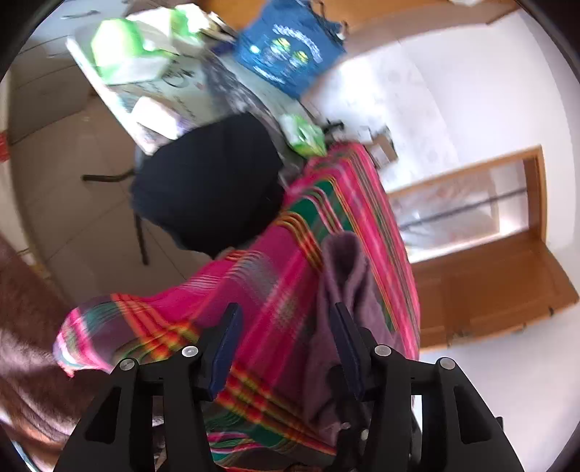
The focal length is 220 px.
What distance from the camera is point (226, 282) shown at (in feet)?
0.46

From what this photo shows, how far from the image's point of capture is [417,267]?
184.4 centimetres

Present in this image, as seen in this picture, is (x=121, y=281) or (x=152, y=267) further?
(x=152, y=267)

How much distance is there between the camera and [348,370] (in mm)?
77

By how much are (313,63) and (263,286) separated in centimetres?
62.8

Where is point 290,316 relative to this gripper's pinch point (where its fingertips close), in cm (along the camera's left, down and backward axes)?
(-0.1, 1.9, -4.2)

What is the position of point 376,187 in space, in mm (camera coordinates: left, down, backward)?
(-250, -179, -592)

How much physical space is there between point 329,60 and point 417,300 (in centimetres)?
95.9

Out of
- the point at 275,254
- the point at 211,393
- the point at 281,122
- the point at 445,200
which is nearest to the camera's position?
the point at 211,393

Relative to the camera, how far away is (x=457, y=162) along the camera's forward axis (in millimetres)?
1117

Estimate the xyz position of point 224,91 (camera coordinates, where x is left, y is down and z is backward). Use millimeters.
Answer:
(131, -316, -354)

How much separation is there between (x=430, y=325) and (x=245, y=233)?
1.48 meters

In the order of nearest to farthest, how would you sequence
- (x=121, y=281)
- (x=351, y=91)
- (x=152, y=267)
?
(x=121, y=281), (x=152, y=267), (x=351, y=91)

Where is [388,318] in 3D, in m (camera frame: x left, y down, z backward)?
(-0.194, 0.136, -0.393)

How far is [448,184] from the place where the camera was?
1.45 meters

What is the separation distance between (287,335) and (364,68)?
5.130ft

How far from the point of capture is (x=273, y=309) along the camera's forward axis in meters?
0.16

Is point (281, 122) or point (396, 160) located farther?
point (396, 160)

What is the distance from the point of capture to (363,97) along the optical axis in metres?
1.15

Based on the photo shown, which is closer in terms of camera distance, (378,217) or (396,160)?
(378,217)

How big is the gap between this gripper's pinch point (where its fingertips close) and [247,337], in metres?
0.04

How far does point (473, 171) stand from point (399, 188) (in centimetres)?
60.3

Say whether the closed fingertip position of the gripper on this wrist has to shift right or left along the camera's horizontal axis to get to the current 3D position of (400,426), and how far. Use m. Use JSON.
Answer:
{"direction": "right", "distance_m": 0.031}

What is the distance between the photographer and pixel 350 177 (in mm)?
395

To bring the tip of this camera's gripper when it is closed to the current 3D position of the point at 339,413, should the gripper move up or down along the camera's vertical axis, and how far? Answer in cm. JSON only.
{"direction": "down", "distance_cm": 6.3}

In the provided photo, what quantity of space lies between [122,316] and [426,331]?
5.206ft

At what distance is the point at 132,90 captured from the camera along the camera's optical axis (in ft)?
0.64
